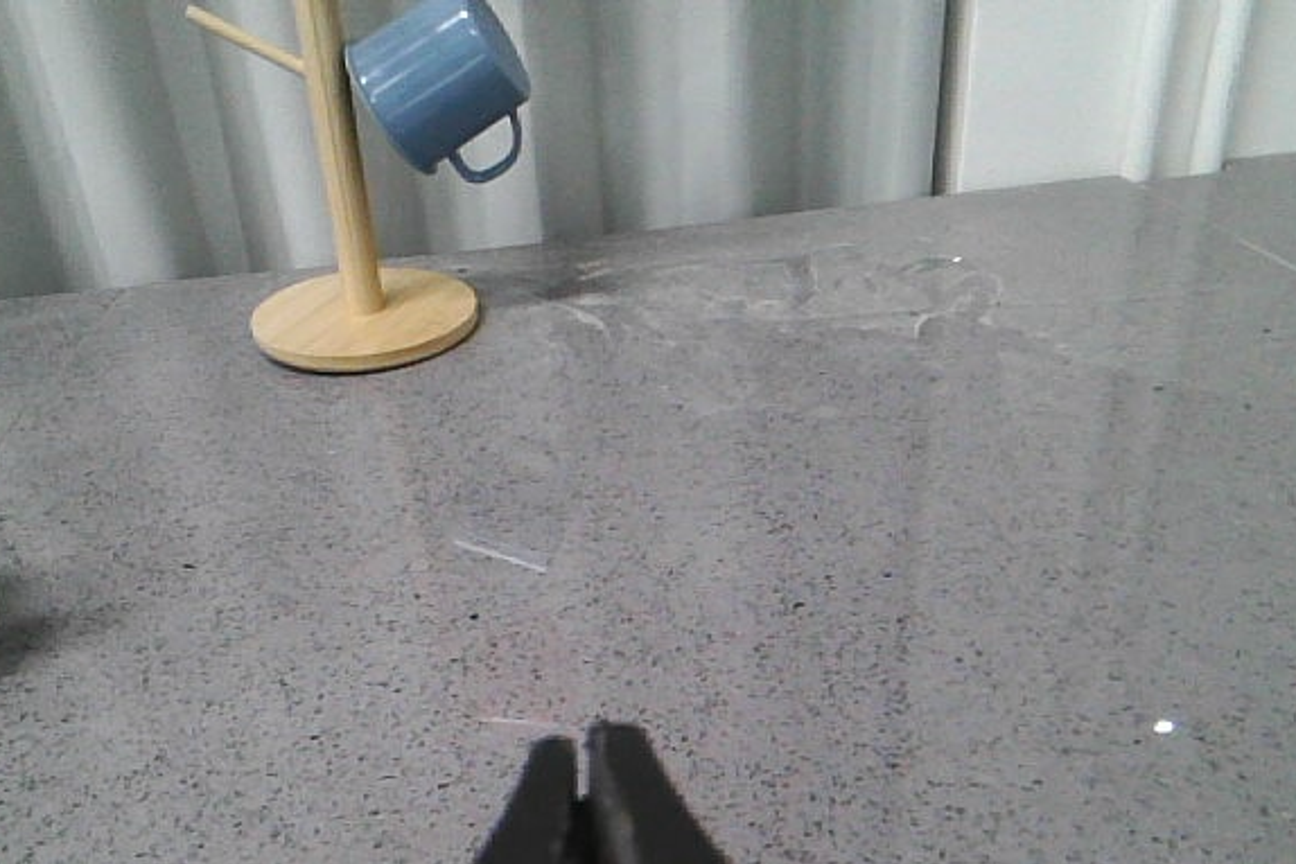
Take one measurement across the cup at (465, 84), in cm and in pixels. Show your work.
Real span ~ 8.0 cm
Edges: (385, 133), (517, 54)
Span in pixels = sqrt((517 - 385)**2 + (133 - 54)**2) = 154 px
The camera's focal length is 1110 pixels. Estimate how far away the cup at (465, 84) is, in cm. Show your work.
Distance from the camera = focal length * real span / span in pixels = 1110 * 8.0 / 154 = 57.7 cm
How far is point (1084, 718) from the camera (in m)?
0.329
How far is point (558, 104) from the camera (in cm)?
72.8
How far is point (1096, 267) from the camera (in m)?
0.627
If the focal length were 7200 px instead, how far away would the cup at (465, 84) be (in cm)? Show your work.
Distance from the camera = focal length * real span / span in pixels = 7200 * 8.0 / 154 = 374.0 cm
